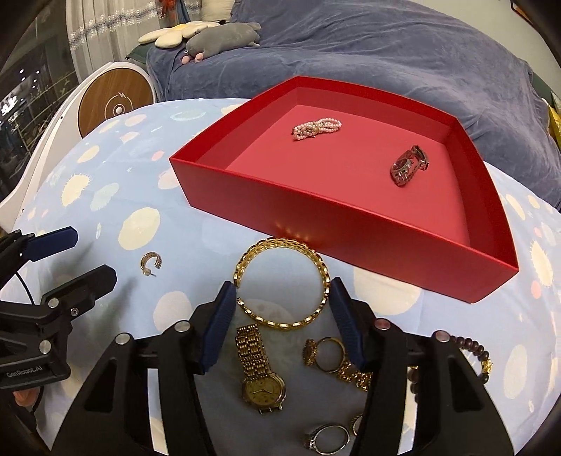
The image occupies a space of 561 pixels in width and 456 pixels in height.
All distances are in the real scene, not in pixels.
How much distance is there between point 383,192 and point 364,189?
0.017 meters

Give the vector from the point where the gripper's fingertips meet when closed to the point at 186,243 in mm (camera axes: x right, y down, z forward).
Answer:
(-70, -25, 18)

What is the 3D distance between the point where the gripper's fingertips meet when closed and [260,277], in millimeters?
15

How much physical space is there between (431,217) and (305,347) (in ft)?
0.475

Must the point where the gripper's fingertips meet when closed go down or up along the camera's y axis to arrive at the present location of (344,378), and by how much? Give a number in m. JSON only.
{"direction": "down", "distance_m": 0.043}

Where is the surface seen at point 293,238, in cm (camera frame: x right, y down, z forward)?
(0.8, 0.7, 13.8)

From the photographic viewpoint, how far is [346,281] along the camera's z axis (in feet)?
0.408

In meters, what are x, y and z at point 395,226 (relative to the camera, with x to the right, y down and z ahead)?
(0.054, -0.001, 0.091)

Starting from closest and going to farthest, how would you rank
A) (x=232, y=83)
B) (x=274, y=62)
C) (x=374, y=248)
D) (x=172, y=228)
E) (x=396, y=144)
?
(x=374, y=248) < (x=172, y=228) < (x=396, y=144) < (x=274, y=62) < (x=232, y=83)

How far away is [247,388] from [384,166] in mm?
218

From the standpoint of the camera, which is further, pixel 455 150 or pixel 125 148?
pixel 125 148

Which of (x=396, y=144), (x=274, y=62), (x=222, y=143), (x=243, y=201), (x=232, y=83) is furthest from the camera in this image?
(x=232, y=83)

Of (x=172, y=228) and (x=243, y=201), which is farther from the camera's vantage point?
(x=172, y=228)

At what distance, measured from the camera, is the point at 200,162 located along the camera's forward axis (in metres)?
0.162

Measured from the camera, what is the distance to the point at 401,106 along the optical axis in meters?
0.225

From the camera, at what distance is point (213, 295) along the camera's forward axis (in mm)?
123

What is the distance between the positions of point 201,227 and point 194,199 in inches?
0.92

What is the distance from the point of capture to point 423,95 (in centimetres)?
49.6

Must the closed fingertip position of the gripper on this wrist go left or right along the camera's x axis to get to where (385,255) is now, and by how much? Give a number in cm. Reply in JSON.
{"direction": "right", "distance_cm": 5.7}

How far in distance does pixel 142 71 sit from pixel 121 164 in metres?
0.977

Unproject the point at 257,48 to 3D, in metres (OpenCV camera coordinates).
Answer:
(-0.122, -0.929, 0.828)

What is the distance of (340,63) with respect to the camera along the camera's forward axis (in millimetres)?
586

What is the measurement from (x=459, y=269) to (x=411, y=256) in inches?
1.29

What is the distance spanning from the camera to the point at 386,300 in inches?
4.52

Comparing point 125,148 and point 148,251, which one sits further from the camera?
point 125,148

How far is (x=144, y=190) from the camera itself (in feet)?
0.621

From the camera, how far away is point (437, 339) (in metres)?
0.059
